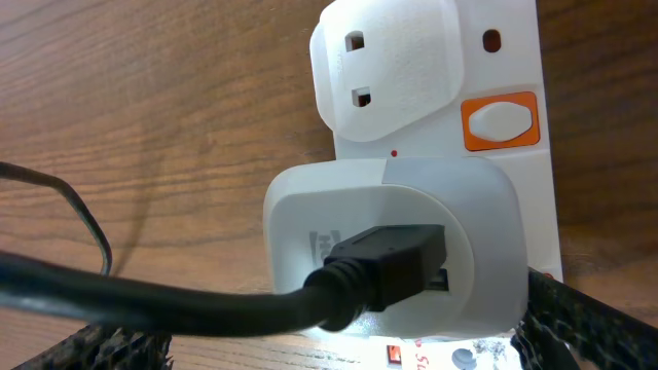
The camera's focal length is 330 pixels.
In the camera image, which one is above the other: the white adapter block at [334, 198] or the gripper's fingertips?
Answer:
the white adapter block at [334, 198]
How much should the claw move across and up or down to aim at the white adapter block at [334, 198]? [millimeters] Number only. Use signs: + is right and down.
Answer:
[+2, -34]
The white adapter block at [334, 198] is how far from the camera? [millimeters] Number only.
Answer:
82
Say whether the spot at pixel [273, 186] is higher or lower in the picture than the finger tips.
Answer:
higher
